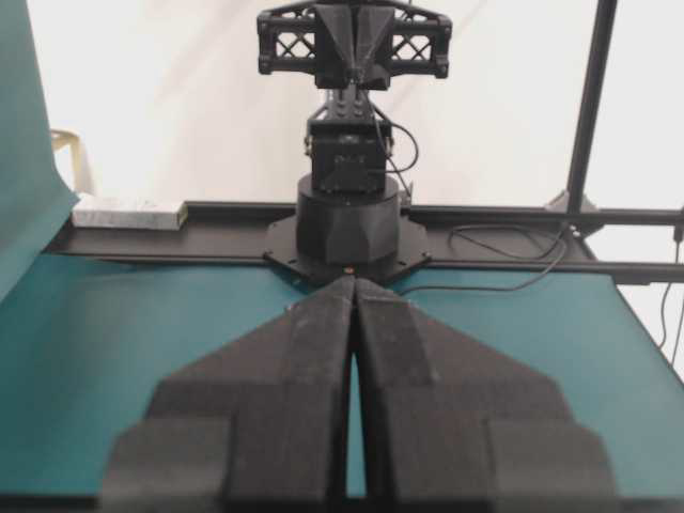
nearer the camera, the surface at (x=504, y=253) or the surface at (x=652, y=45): the surface at (x=504, y=253)
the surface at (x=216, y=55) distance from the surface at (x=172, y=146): 7.4 inches
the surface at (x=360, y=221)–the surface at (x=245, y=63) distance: 21.9 inches
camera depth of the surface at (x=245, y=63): 44.4 inches
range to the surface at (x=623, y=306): 26.5 inches
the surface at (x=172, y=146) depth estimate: 47.6 inches
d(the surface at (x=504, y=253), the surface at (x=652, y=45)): 21.3 inches
